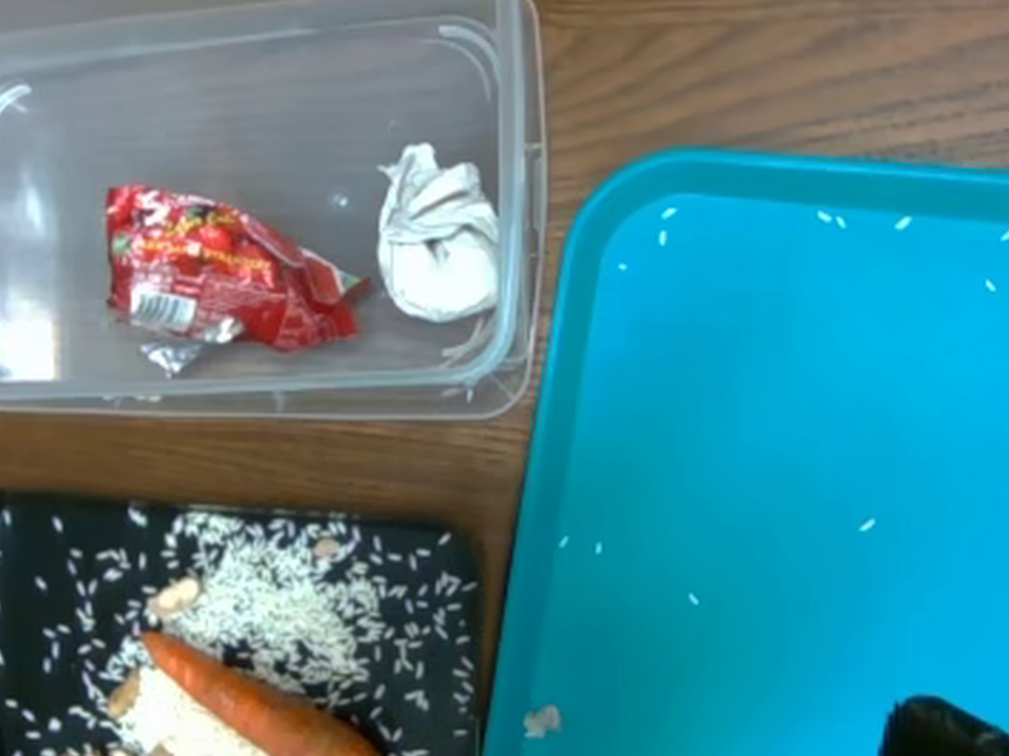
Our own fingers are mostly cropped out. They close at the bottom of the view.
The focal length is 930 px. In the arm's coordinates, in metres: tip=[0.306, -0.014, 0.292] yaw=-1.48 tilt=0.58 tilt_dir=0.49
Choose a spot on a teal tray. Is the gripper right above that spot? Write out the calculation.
Teal tray: at (942, 460)
Where the gripper would land: (616, 538)
Gap right in the picture ≈ 0.123 m
Gap up in the picture ≈ 0.032 m
Picture right, in the arm's axes = (cos(yaw), sin(yaw)) = (cos(-1.48), sin(-1.48)) = (0.091, -0.996)
Picture up, in the arm's axes = (-sin(yaw), cos(yaw)) = (0.996, 0.091)
Move = gap right × picture right + gap up × picture up = 0.123 × (0.091, -0.996) + 0.032 × (0.996, 0.091) = (0.043, -0.120) m
Target = tip + move = (0.306, -0.014) + (0.043, -0.120) = (0.349, -0.134) m
Length of the move = √(0.043² + (-0.120)²) = 0.127 m
Lined up (within 0.02 m)? 0.127 ≥ 0.02, so no
